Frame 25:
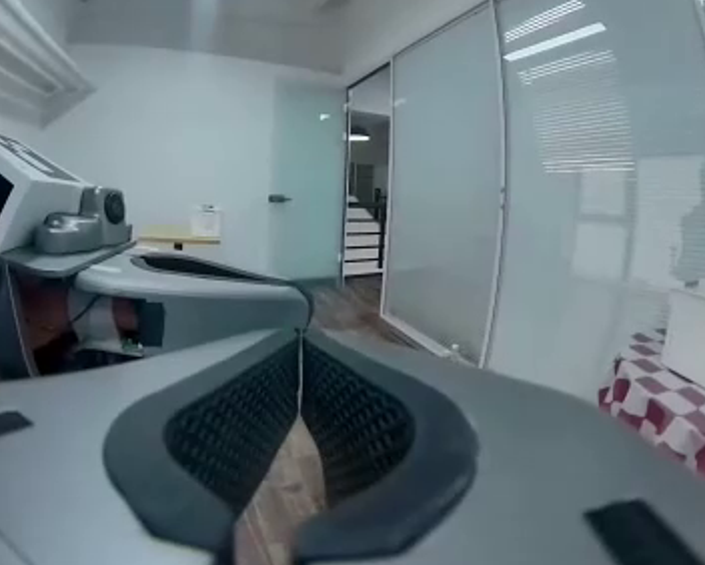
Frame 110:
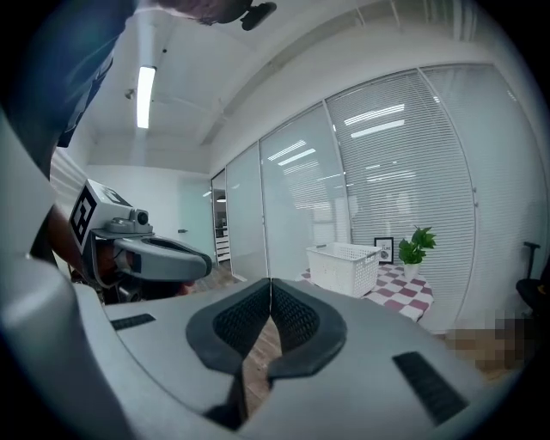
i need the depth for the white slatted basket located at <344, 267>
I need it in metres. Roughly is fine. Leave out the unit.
0.5
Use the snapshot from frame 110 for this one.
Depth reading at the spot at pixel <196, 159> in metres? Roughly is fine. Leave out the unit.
3.1
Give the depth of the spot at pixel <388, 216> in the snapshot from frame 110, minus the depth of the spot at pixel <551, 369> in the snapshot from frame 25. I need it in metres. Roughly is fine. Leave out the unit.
-0.7
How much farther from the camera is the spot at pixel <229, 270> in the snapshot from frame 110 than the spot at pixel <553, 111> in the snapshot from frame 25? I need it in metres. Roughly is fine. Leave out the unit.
1.7
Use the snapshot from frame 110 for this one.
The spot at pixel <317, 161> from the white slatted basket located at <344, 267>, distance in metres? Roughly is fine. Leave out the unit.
1.1
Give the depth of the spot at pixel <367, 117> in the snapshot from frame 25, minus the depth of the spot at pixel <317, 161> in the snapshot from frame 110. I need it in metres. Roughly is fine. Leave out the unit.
1.7
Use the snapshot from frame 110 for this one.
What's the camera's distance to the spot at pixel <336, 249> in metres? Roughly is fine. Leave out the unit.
0.8
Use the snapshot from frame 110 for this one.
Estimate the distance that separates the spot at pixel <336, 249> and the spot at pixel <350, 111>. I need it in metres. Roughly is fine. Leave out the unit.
1.3
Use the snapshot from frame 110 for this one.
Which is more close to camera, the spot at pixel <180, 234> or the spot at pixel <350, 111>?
spot at pixel <350, 111>
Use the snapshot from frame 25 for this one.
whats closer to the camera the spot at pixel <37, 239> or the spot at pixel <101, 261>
spot at pixel <37, 239>
